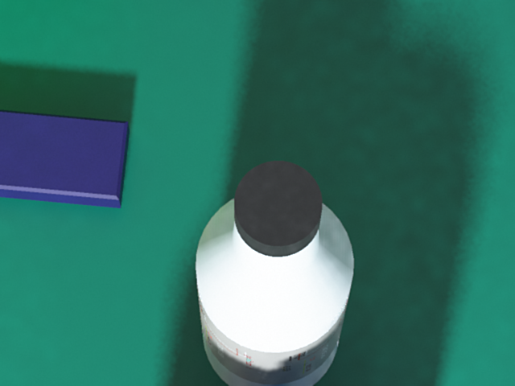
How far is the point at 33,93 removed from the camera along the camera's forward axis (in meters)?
0.995

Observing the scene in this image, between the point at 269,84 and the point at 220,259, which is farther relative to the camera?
the point at 269,84

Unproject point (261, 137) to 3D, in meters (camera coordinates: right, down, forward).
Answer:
(0.002, -0.025, 0.990)

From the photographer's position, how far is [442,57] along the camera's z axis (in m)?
1.000

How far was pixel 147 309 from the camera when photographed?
97.0 centimetres

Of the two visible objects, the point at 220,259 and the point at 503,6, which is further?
the point at 503,6

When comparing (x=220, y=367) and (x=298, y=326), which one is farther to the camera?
(x=220, y=367)

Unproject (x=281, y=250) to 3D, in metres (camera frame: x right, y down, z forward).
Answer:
(0.008, 0.020, 0.747)

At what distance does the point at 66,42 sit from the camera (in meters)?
1.001

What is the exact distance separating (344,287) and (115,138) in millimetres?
183

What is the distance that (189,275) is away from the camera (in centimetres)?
97.4

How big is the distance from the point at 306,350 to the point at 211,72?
18.5cm

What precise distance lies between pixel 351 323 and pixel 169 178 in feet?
0.342

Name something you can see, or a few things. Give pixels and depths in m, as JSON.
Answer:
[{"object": "bottle", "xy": [273, 281], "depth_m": 0.790}]

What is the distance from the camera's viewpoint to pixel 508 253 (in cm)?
97.7

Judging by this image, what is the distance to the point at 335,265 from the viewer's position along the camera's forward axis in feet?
2.669

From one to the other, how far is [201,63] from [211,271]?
0.660ft

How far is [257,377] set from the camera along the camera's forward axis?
909 mm
